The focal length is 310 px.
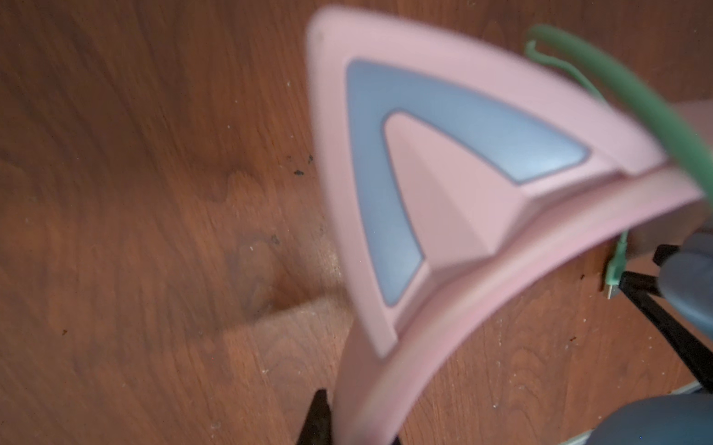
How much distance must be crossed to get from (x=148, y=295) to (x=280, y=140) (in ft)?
0.312

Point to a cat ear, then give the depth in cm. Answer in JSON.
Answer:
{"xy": [396, 167], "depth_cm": 4.5}

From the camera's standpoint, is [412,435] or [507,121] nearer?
[507,121]

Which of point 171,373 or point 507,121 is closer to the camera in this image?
point 507,121

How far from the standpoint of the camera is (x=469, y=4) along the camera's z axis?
5.74 inches

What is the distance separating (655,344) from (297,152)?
366 millimetres

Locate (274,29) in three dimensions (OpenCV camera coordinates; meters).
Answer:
(-0.034, -0.074, 0.127)

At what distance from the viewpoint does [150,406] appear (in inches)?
6.60

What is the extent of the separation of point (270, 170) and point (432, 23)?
99 millimetres

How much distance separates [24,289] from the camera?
132 millimetres

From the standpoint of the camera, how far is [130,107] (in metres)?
0.122

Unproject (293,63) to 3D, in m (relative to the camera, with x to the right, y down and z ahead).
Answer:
(-0.027, -0.064, 0.133)

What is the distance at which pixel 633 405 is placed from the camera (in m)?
0.131

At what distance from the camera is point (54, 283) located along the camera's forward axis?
0.134 meters

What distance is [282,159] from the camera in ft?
0.475

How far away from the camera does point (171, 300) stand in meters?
0.152

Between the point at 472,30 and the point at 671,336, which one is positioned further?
the point at 671,336

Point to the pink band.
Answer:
(464,320)

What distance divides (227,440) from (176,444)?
0.029m
